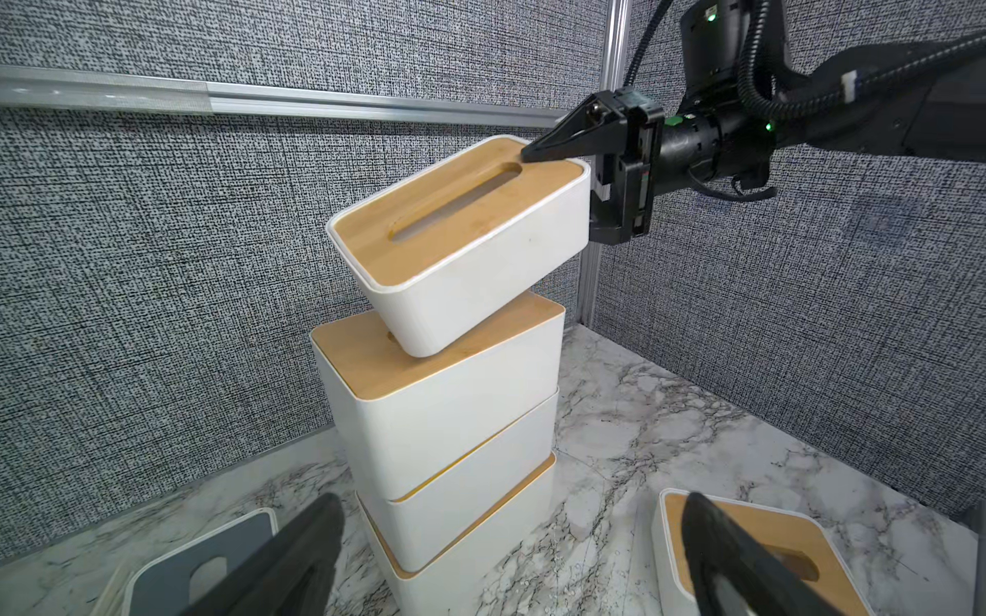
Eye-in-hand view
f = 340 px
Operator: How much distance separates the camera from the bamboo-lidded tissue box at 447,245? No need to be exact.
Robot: About 21 centimetres from the camera.
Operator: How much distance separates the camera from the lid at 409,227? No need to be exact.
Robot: About 25 centimetres from the camera.
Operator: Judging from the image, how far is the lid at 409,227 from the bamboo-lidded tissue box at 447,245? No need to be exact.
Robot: They're about 5 centimetres apart.
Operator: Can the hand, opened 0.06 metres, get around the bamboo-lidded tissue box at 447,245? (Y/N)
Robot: N
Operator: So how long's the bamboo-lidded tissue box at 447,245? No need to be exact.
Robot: My estimate is 17 centimetres.
